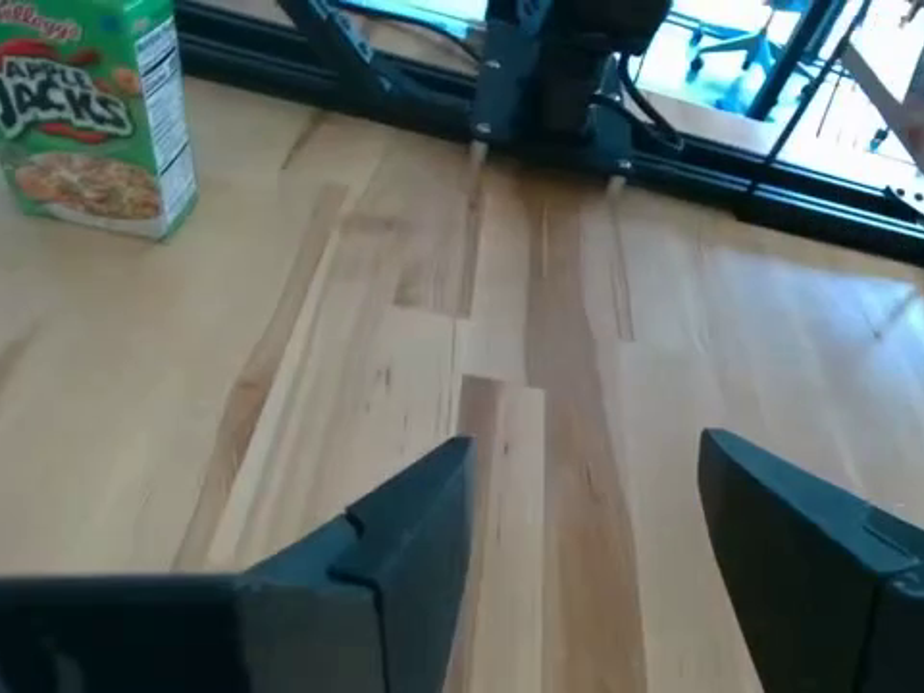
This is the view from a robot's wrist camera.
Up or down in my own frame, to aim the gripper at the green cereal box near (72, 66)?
Move the gripper up.

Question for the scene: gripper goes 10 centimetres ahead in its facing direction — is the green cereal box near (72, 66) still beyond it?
yes

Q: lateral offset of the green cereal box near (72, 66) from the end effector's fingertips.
20.8 centimetres to the left, roughly.

